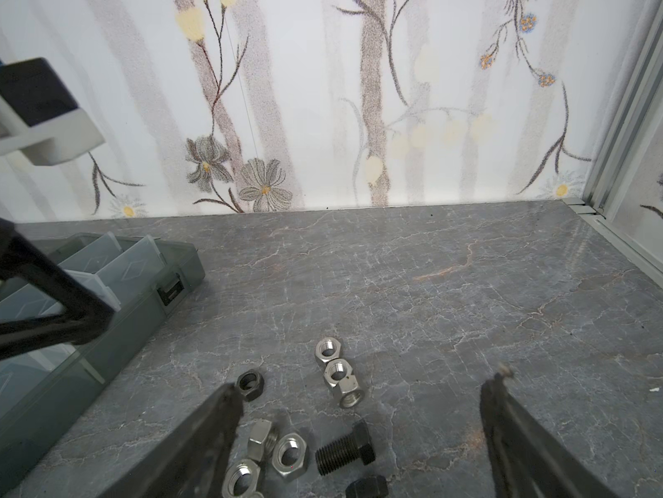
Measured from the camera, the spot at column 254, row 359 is 29.5 centimetres away.
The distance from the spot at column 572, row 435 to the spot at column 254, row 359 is 27.6 centimetres.
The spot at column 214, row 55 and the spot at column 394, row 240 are 37.4 centimetres apart.
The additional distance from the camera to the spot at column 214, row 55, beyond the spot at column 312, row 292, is 6.8 centimetres.
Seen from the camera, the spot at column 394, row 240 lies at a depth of 41.7 centimetres.
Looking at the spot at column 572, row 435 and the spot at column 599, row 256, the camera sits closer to the spot at column 572, row 435.
